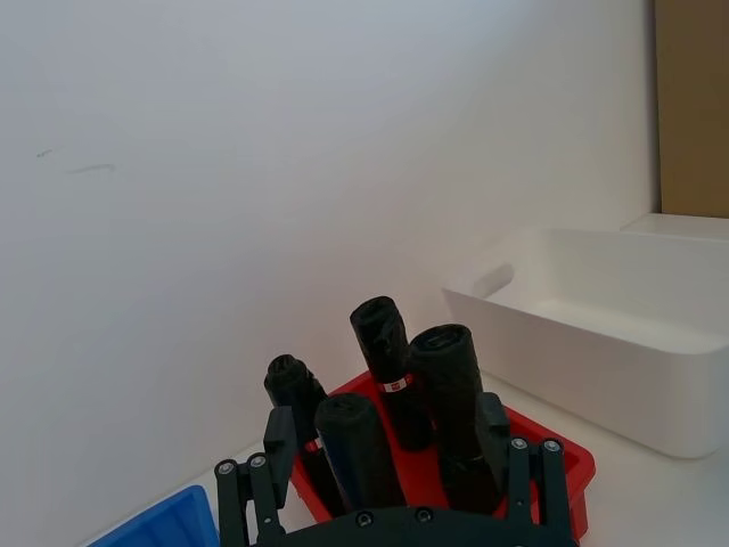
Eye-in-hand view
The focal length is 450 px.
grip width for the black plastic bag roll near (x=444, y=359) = 4.3 centimetres
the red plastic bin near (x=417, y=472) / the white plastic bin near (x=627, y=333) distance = 30.0 centimetres
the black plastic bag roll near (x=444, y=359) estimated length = 10.4 centimetres
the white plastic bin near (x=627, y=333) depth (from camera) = 52.6 centimetres
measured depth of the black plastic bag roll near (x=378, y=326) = 39.3 centimetres
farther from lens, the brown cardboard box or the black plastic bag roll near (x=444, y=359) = The brown cardboard box
